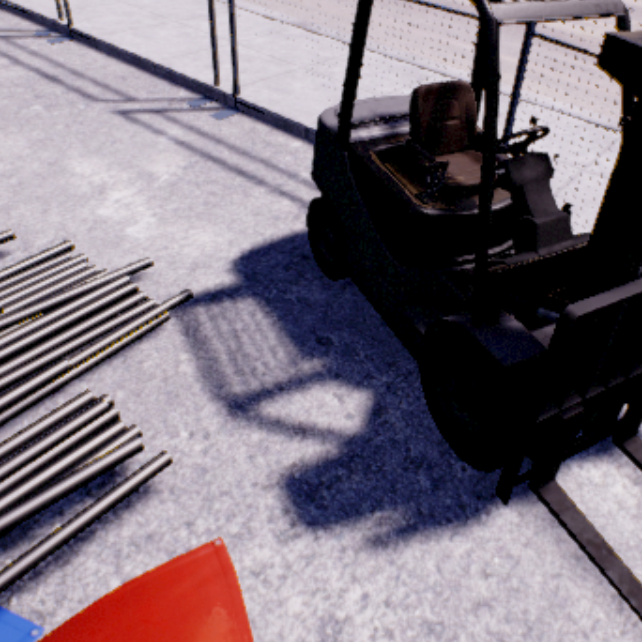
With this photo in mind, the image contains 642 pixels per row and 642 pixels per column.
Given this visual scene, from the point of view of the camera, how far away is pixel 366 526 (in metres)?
2.99

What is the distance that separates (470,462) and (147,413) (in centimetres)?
176

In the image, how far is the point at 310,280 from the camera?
4.38m

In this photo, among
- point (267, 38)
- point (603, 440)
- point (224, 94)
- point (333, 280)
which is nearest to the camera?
point (603, 440)

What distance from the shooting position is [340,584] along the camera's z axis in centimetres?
280

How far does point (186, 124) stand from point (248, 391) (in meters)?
3.75

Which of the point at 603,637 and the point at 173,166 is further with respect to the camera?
the point at 173,166

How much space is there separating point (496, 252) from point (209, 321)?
74.6 inches

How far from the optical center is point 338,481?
3174mm

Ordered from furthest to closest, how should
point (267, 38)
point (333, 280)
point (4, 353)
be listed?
point (267, 38) > point (333, 280) > point (4, 353)

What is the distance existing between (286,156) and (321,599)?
4.17 metres

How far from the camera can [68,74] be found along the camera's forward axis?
23.6 feet

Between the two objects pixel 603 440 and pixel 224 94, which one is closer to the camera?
pixel 603 440

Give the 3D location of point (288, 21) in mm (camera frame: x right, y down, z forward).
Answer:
(-481, -4564, 8767)

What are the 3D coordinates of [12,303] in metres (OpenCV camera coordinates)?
(-1.88, -0.14, 3.99)

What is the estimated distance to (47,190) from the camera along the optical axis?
17.1ft

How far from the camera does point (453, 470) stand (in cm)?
322

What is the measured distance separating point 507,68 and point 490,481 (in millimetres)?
7377

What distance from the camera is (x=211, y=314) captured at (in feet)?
13.4

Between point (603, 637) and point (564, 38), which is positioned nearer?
point (603, 637)

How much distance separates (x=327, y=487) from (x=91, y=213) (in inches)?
122

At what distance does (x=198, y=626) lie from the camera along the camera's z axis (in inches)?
101

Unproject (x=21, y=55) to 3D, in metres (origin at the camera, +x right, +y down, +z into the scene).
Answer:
(-3.66, -3.33, 7.58)
